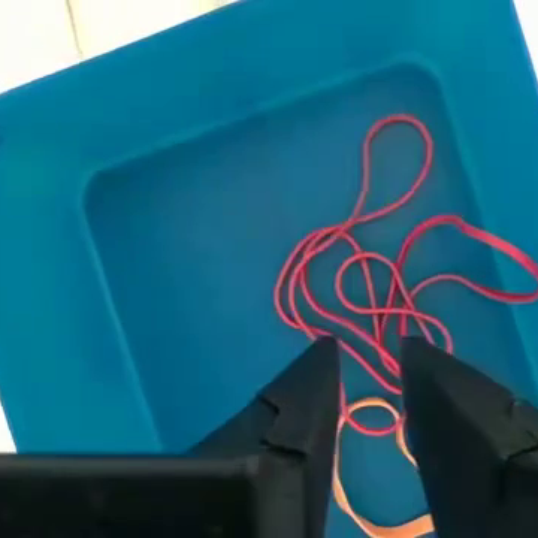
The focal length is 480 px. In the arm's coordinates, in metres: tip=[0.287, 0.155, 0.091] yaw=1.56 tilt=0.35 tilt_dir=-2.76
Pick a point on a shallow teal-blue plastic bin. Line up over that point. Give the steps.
Shallow teal-blue plastic bin: at (133, 180)
Where the gripper would land: (377, 306)
Offset right in the picture ≈ -0.107 m
Offset up in the picture ≈ 0.055 m
Picture right, in the arm's axes = (cos(yaw), sin(yaw)) = (cos(1.56), sin(1.56)) = (0.011, 1.000)
Picture up, in the arm's axes = (-sin(yaw), cos(yaw)) = (-1.000, 0.011)
Move = offset right × picture right + offset up × picture up = -0.107 × (0.011, 1.000) + 0.055 × (-1.000, 0.011) = (-0.056, -0.106) m
New position = tip + move = (0.287, 0.155) + (-0.056, -0.106) = (0.231, 0.049) m
Distance to move = √((-0.056)² + (-0.106)²) = 0.120 m
Already lined up (within 0.02 m)? 0.120 ≥ 0.02, so no
